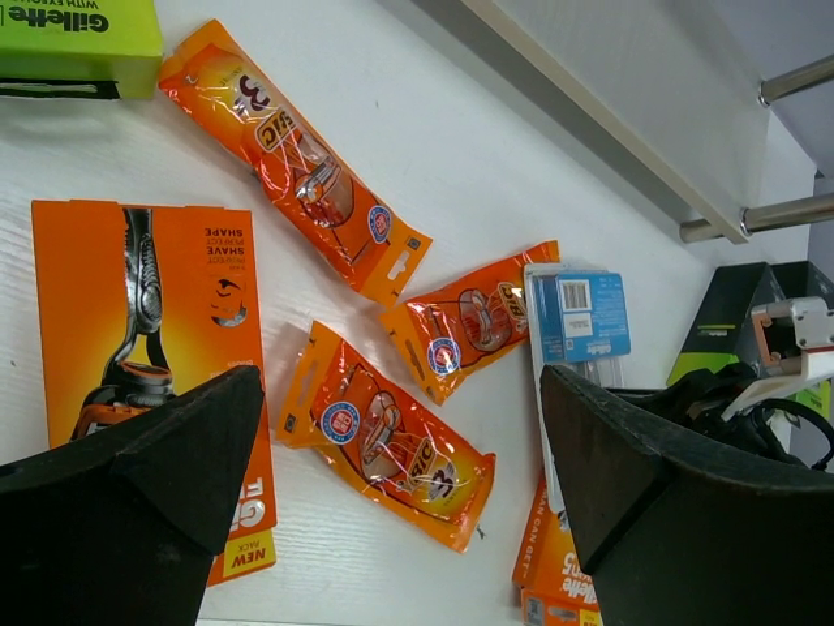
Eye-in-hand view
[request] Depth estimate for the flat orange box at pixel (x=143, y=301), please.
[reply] 247 millimetres
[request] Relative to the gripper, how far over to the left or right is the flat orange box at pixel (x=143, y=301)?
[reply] left 129 millimetres
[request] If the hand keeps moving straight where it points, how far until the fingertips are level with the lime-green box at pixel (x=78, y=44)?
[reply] 145 millimetres
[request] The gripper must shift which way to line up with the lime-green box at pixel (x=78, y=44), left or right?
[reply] left
